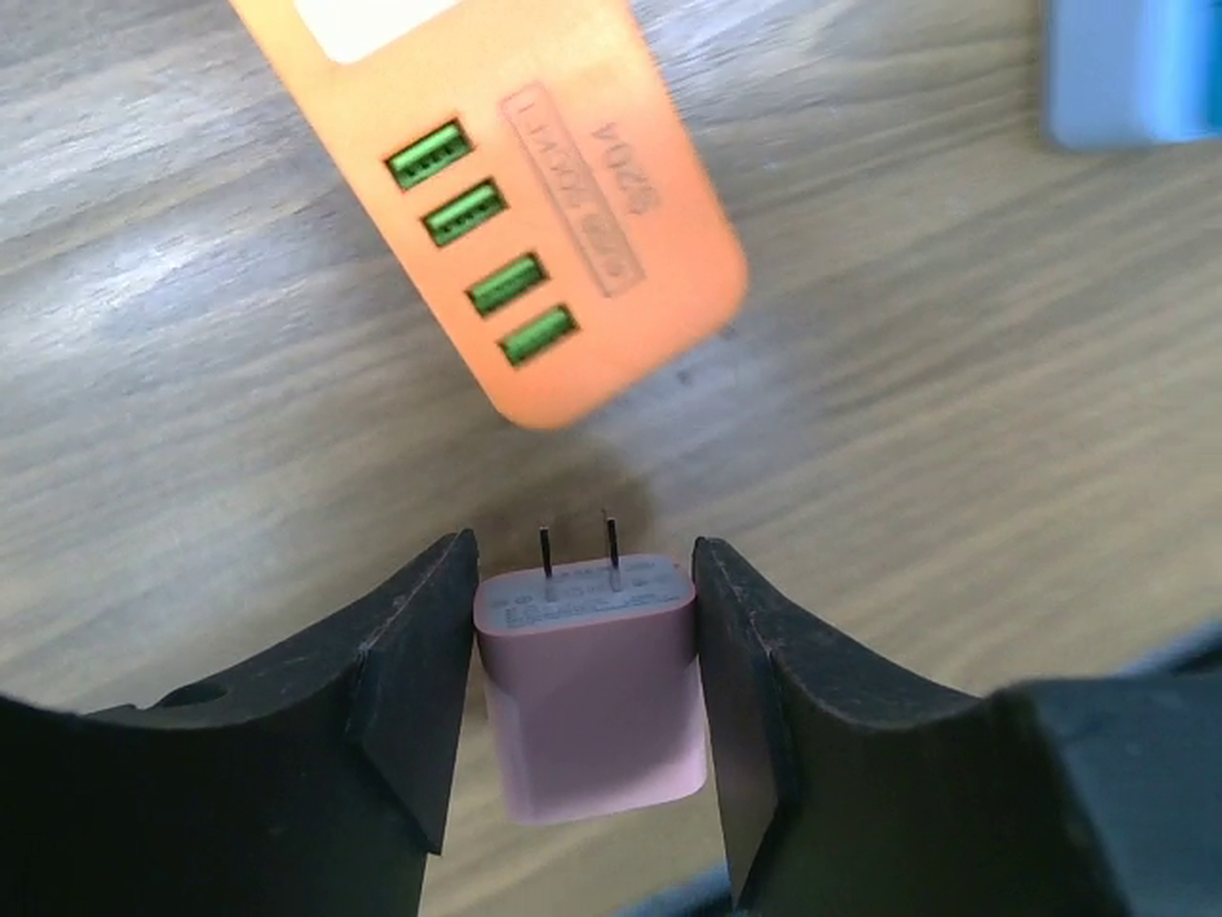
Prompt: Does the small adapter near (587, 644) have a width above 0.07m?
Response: No.

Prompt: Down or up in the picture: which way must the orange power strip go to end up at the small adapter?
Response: down

